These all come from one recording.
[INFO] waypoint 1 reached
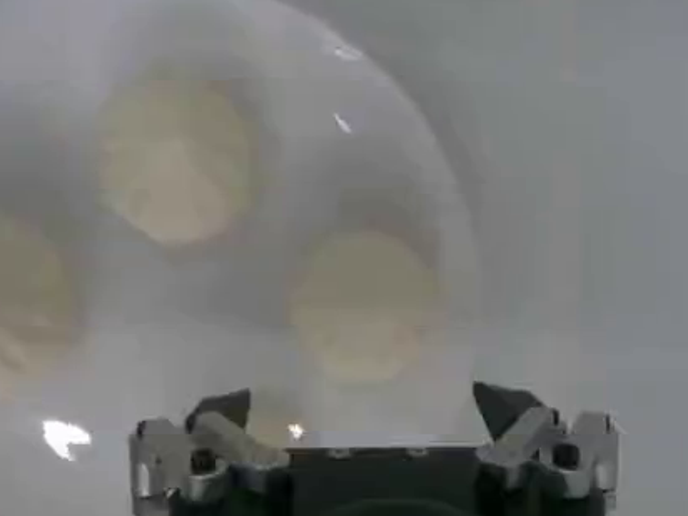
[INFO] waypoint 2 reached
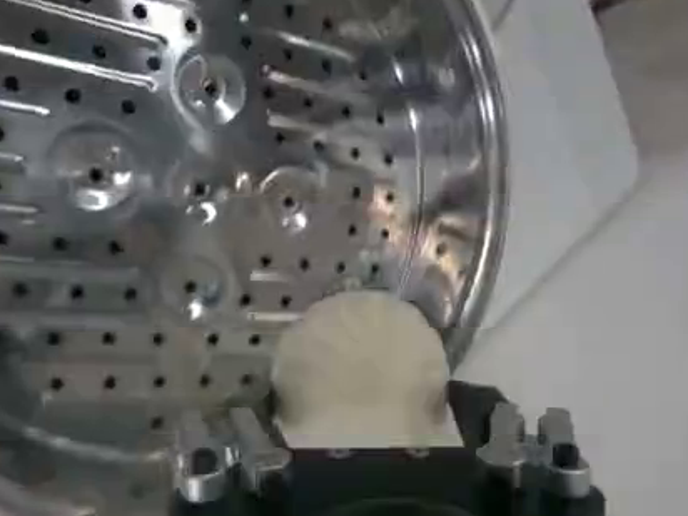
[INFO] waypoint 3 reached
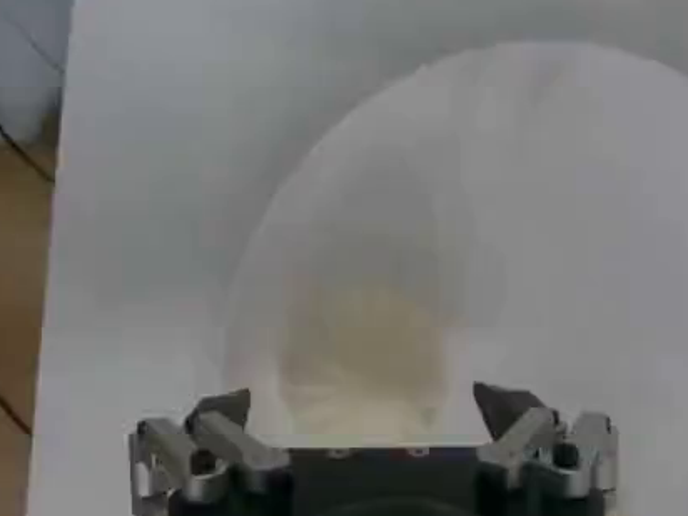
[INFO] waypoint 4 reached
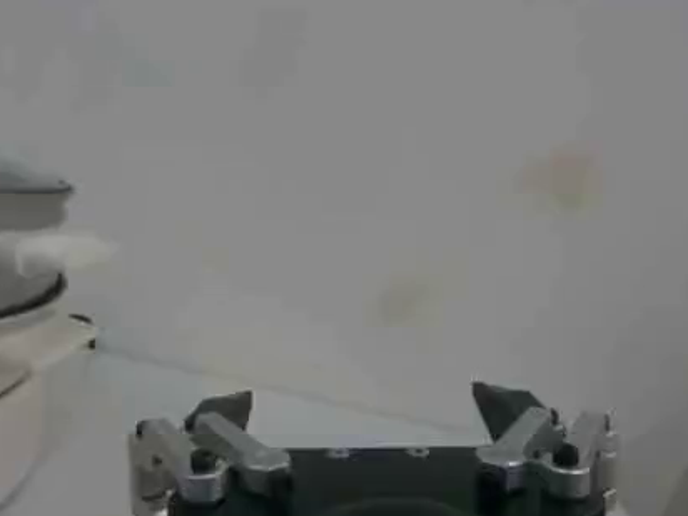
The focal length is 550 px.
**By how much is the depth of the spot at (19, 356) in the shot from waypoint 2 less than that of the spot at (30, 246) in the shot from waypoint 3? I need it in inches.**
24.6

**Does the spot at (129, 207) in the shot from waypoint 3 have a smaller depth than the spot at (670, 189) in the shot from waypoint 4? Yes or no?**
Yes.

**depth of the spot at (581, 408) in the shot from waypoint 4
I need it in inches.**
25.2

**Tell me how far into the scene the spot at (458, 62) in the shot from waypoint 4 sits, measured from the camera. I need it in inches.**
23.2

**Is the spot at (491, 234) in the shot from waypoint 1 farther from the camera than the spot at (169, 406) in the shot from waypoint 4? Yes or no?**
No.

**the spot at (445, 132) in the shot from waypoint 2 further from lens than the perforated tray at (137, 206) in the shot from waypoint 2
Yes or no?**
Yes.

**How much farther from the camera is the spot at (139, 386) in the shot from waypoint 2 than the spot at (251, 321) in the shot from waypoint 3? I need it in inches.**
1.5

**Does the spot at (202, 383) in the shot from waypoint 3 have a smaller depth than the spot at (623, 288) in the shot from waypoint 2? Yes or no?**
Yes.

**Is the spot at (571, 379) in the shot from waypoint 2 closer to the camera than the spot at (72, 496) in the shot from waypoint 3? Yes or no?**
No.

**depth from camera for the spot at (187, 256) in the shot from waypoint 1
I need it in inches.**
10.9

